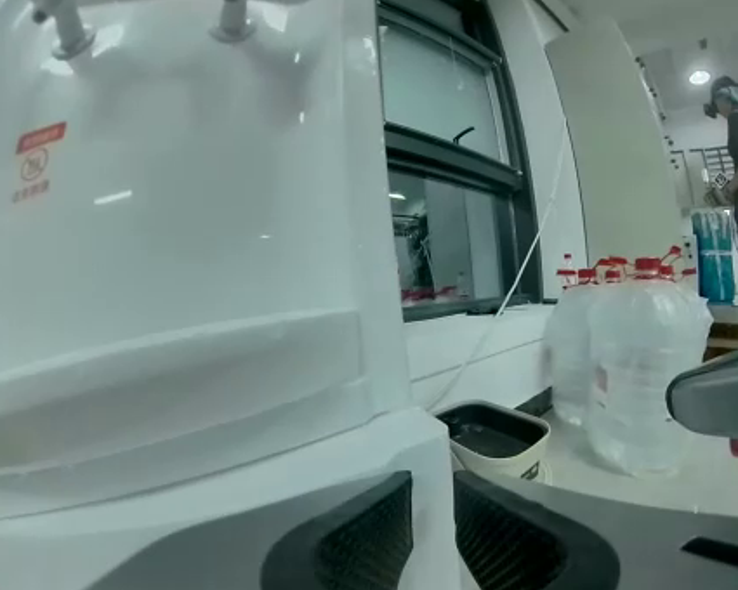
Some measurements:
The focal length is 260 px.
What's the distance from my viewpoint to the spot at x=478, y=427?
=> 515 mm
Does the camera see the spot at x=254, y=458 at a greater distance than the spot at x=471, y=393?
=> Nope
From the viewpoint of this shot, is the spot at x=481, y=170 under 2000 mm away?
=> Yep
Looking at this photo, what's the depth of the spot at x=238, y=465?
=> 96 mm
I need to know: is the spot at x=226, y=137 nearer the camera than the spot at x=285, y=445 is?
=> Nope
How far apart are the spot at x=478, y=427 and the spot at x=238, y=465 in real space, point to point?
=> 571 mm
